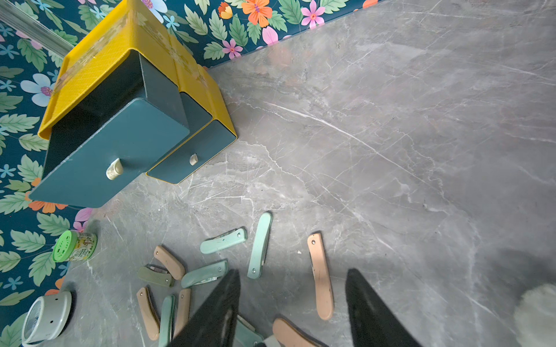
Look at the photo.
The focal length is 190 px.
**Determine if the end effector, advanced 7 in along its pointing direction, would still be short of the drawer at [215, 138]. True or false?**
True.

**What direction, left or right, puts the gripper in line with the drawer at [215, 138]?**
Left.

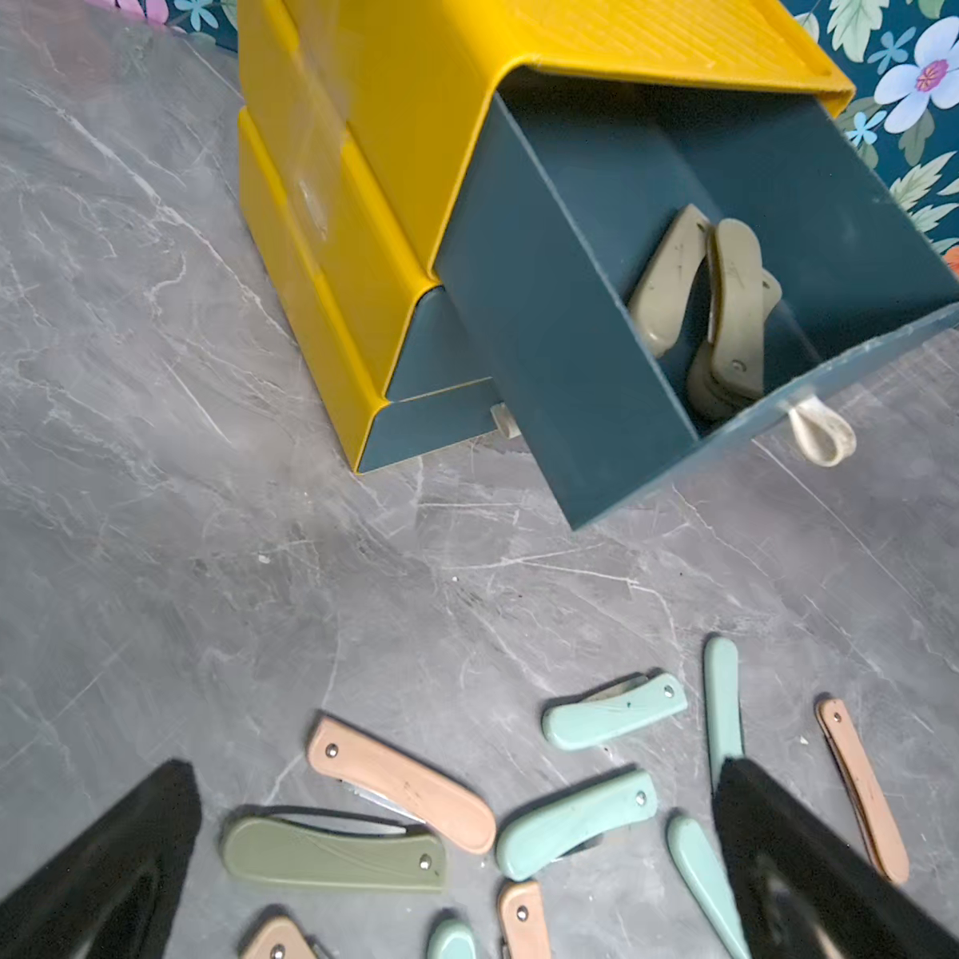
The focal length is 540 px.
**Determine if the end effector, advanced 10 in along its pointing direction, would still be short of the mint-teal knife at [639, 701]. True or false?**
False.

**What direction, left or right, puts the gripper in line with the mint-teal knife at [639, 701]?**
Right.

